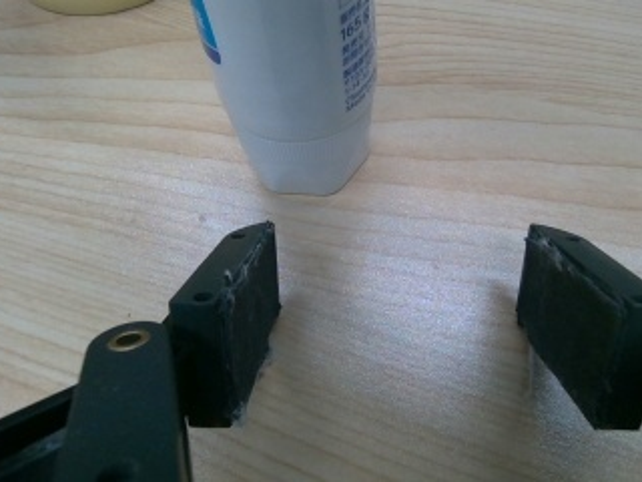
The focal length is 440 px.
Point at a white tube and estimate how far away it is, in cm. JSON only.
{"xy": [289, 47], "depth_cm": 8.0}
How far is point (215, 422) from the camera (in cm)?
6.9
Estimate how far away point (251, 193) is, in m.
0.12
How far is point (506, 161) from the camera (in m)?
0.13
